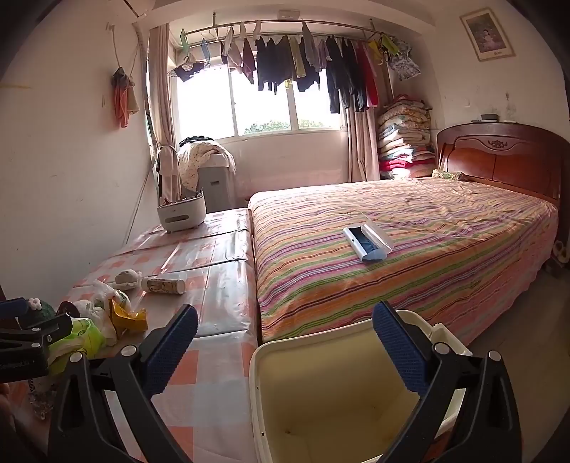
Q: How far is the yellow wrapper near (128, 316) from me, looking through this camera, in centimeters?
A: about 26.8 cm
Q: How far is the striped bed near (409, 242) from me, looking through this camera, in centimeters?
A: about 44.5 cm
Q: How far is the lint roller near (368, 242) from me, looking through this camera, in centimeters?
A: about 46.1 cm
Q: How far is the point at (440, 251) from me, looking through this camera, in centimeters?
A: about 39.5 cm
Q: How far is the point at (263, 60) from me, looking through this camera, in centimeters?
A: about 174.8 cm
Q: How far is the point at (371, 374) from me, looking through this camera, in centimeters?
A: about 24.0 cm
